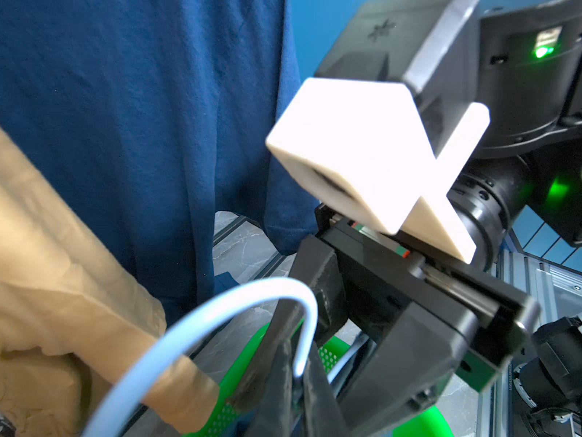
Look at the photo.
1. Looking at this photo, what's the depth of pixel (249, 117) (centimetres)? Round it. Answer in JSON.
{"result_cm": 21}
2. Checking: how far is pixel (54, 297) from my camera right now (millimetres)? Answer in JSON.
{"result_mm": 91}
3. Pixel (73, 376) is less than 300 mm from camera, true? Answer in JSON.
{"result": true}
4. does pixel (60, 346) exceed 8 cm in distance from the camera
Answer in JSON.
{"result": true}
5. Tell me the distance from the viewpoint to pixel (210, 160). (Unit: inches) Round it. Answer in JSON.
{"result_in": 9}
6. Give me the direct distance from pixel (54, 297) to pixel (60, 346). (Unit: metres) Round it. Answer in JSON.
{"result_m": 0.09}
